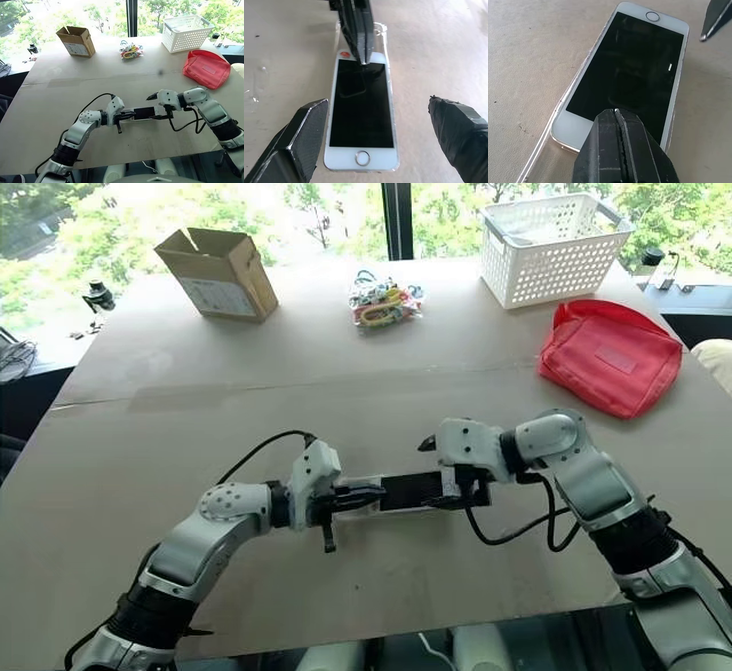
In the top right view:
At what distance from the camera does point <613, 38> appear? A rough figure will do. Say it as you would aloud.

fourteen centimetres

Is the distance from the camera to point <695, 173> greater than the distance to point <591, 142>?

yes

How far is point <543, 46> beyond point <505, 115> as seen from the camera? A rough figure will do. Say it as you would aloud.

four centimetres

